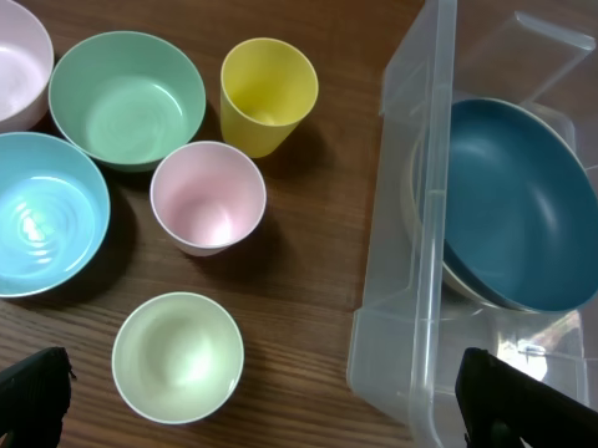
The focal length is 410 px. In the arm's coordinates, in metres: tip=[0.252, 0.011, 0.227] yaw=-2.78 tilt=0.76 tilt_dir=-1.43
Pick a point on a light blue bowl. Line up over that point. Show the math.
Light blue bowl: at (14, 213)
Spot straight below the gripper: (203, 350)
Offset right in the picture ~ -0.152 m
Offset up in the picture ~ 0.101 m
Picture right, in the arm's axes = (cos(yaw), sin(yaw)) = (cos(-2.78), sin(-2.78)) = (-0.935, -0.354)
Picture up, in the arm's axes = (-sin(yaw), cos(yaw)) = (0.354, -0.935)
Move = offset right * picture right + offset up * picture up = -0.152 * (-0.935, -0.354) + 0.101 * (0.354, -0.935) = (0.178, -0.041) m
Target = tip + move = (0.252, 0.011) + (0.178, -0.041) = (0.430, -0.030) m
Distance to move = sqrt(0.178**2 + (-0.041)**2) = 0.183 m
Lined up already (within 0.02 m)? 0.183 >= 0.02, so no
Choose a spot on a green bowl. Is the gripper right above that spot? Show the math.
Green bowl: at (125, 85)
Spot straight below the gripper: (203, 350)
Offset right in the picture ~ -0.081 m
Offset up in the picture ~ 0.229 m
Picture right, in the arm's axes = (cos(yaw), sin(yaw)) = (cos(-2.78), sin(-2.78)) = (-0.935, -0.354)
Picture up, in the arm's axes = (-sin(yaw), cos(yaw)) = (0.354, -0.935)
Move = offset right * picture right + offset up * picture up = -0.081 * (-0.935, -0.354) + 0.229 * (0.354, -0.935) = (0.157, -0.185) m
Target = tip + move = (0.252, 0.011) + (0.157, -0.185) = (0.409, -0.174) m
Distance to move = sqrt(0.157**2 + (-0.185)**2) = 0.243 m
Lined up (within 0.02 m)? 0.243 >= 0.02, so no
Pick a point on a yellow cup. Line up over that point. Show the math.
Yellow cup: at (269, 80)
Spot straight below the gripper: (203, 350)
Offset right in the picture ~ 0.044 m
Offset up in the picture ~ 0.227 m
Picture right, in the arm's axes = (cos(yaw), sin(yaw)) = (cos(-2.78), sin(-2.78)) = (-0.935, -0.354)
Picture up, in the arm's axes = (-sin(yaw), cos(yaw)) = (0.354, -0.935)
Move = offset right * picture right + offset up * picture up = 0.044 * (-0.935, -0.354) + 0.227 * (0.354, -0.935) = (0.039, -0.228) m
Target = tip + move = (0.252, 0.011) + (0.039, -0.228) = (0.291, -0.217) m
Distance to move = sqrt(0.039**2 + (-0.228)**2) = 0.231 m
Lined up already (within 0.02 m)? 0.231 >= 0.02, so no
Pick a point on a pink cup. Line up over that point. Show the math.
Pink cup: at (208, 184)
Spot straight below the gripper: (203, 350)
Offset right in the picture ~ -0.003 m
Offset up in the picture ~ 0.130 m
Picture right, in the arm's axes = (cos(yaw), sin(yaw)) = (cos(-2.78), sin(-2.78)) = (-0.935, -0.354)
Picture up, in the arm's axes = (-sin(yaw), cos(yaw)) = (0.354, -0.935)
Move = offset right * picture right + offset up * picture up = -0.003 * (-0.935, -0.354) + 0.130 * (0.354, -0.935) = (0.049, -0.120) m
Target = tip + move = (0.252, 0.011) + (0.049, -0.120) = (0.301, -0.109) m
Distance to move = sqrt(0.049**2 + (-0.120)**2) = 0.130 m
Lined up already (within 0.02 m)? 0.130 >= 0.02, so no
